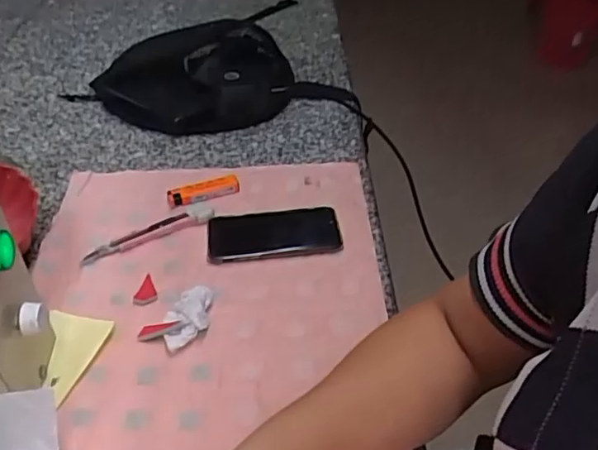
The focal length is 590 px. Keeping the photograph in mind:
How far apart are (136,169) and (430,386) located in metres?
0.483

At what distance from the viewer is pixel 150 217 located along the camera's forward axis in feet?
2.183

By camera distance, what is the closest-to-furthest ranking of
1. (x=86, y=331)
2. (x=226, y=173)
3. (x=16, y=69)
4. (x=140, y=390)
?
(x=140, y=390) → (x=86, y=331) → (x=226, y=173) → (x=16, y=69)

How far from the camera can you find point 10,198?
626 mm

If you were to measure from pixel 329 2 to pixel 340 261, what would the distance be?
791 millimetres

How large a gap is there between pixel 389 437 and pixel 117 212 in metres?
0.409

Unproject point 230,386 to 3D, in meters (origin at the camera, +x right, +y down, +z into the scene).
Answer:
(-0.056, 0.132, 0.480)

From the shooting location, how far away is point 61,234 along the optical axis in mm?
629

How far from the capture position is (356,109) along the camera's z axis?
2.794ft

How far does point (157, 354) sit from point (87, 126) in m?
0.435

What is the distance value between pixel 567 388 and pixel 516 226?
11.8 centimetres

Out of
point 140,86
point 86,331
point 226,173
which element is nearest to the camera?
point 86,331

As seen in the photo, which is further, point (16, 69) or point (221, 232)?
point (16, 69)

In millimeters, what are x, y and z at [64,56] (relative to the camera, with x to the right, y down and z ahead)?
(-398, -286, 1002)

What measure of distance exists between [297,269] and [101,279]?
0.645ft

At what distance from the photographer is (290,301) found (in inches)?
21.77

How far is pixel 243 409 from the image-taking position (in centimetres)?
46.3

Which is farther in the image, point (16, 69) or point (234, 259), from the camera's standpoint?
point (16, 69)

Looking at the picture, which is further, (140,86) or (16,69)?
(16,69)

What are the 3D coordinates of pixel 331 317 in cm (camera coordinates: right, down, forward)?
(3.0, 8.4, 53.8)

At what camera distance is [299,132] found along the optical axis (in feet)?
2.602

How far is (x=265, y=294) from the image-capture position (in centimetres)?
56.0

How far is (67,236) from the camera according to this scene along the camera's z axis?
0.625 m
